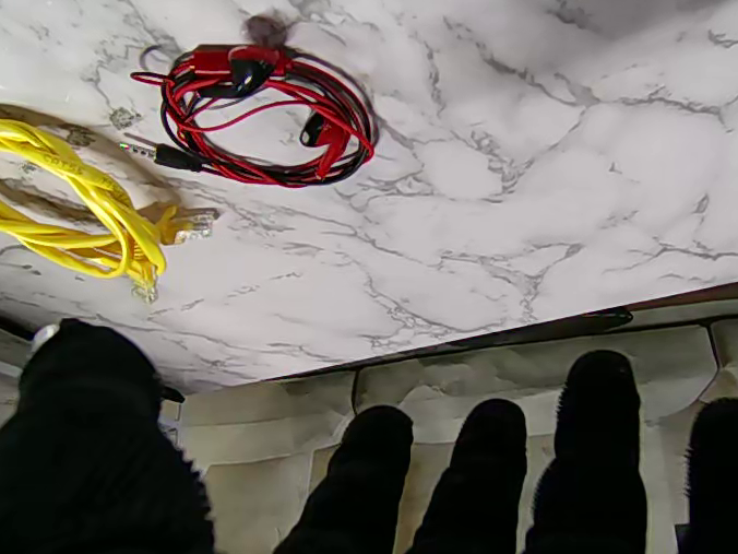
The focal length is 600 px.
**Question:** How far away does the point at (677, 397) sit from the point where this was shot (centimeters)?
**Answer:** about 63.4 cm

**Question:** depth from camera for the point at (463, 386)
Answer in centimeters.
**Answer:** about 75.6 cm

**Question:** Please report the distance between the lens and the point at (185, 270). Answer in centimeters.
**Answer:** about 35.2 cm

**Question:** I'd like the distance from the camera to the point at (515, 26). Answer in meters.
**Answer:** about 0.204 m

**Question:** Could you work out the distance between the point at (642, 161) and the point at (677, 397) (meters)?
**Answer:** about 0.467 m

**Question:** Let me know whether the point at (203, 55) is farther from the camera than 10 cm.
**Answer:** yes

